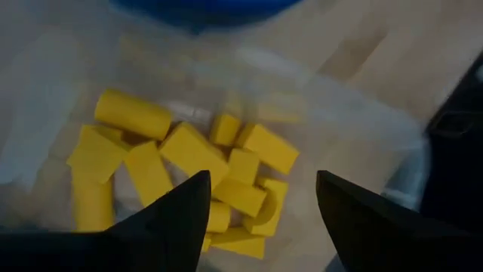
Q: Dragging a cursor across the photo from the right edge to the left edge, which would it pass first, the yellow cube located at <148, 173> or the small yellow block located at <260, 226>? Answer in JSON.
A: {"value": "the small yellow block"}
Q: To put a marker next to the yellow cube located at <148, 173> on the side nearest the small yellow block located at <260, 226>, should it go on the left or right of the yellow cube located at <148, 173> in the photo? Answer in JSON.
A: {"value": "right"}
